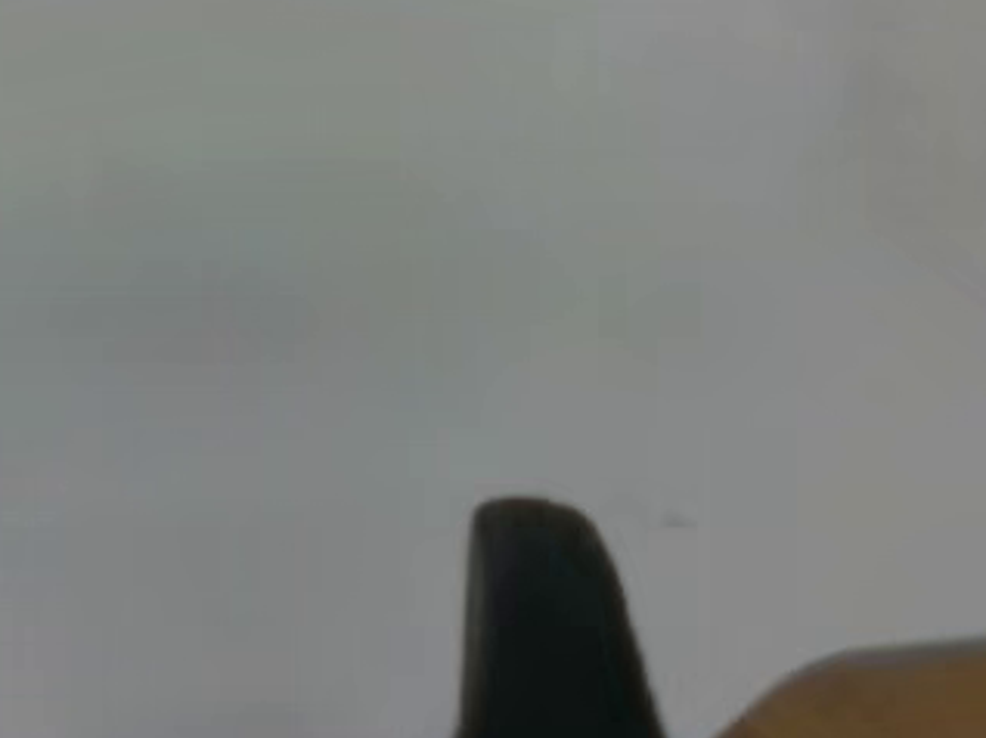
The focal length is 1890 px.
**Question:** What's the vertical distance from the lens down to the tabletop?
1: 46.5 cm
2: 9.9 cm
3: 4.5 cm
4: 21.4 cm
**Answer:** 1: 46.5 cm

